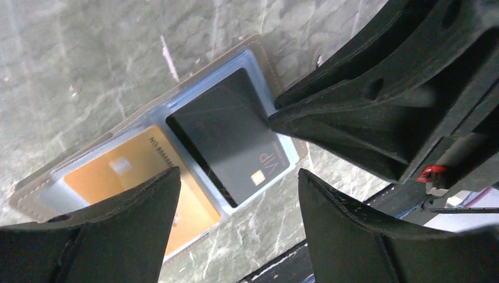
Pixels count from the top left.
Question: Ranked by vertical place in the image, with rank 1 nearest the top edge, which of the black VIP card at x=220, y=128 or the orange credit card at x=115, y=172 has the higher-numbered rank?
Answer: The orange credit card

Question: To bring the black VIP card at x=220, y=128 horizontally closer to the orange credit card at x=115, y=172, is moving it leftward in the image the wrong way?
Answer: No

Question: Which way would you flick the orange credit card at x=115, y=172, left or right from the camera's view, to shrink its gap to the black VIP card at x=220, y=128?
Answer: Right

Question: Treated as a south-up map, would the black VIP card at x=220, y=128 lie to the north of the orange credit card at x=115, y=172?
Answer: No

